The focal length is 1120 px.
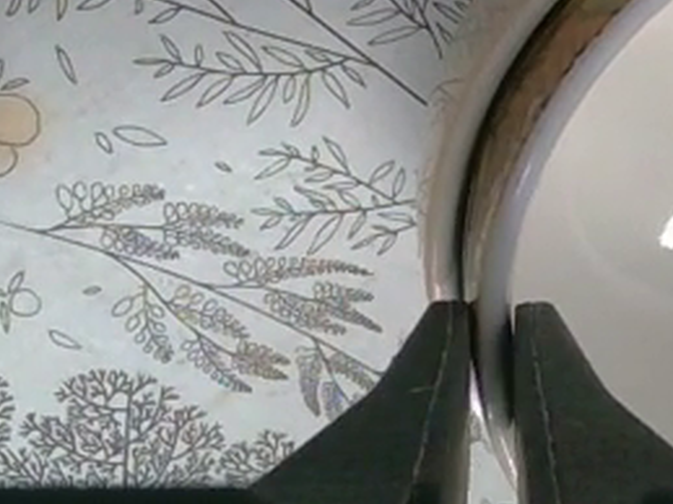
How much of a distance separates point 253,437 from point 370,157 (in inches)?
2.66

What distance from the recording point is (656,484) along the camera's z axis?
84 mm

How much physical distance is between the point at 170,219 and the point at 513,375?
9.9cm

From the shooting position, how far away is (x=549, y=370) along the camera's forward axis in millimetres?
113

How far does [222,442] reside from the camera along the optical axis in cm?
24.5

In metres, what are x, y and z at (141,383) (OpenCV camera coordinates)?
(-0.038, 0.026, 0.235)

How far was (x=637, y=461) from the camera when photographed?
0.088 metres

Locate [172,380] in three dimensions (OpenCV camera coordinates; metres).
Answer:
(-0.032, 0.026, 0.236)

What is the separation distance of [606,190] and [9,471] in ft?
0.435

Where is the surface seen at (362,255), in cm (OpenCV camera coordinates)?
(0.6, 0.1, 23.0)

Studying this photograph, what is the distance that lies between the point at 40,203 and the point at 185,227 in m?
0.026

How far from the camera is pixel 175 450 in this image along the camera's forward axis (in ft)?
0.800

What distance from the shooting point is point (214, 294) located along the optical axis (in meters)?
0.228

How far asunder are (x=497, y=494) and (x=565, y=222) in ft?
0.316

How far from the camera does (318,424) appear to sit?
0.809 feet

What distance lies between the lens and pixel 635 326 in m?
0.198

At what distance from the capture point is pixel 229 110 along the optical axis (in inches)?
8.31
